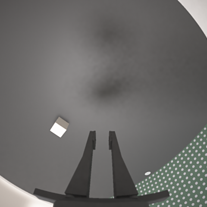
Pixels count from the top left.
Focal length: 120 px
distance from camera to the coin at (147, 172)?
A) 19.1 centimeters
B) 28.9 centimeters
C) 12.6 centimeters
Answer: B
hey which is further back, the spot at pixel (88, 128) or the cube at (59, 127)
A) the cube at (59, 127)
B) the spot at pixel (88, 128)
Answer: B
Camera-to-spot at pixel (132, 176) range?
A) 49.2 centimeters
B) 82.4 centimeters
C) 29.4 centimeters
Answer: C
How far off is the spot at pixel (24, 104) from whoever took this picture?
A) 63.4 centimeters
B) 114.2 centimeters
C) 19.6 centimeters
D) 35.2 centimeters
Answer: C
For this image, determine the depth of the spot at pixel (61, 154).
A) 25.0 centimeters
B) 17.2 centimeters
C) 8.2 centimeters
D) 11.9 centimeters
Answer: A
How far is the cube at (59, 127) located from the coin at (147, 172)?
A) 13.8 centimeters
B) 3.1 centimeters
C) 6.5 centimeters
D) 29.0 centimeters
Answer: D
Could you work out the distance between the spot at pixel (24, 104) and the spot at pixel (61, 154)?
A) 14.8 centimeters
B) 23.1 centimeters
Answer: A
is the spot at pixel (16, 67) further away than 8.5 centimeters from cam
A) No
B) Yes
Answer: B
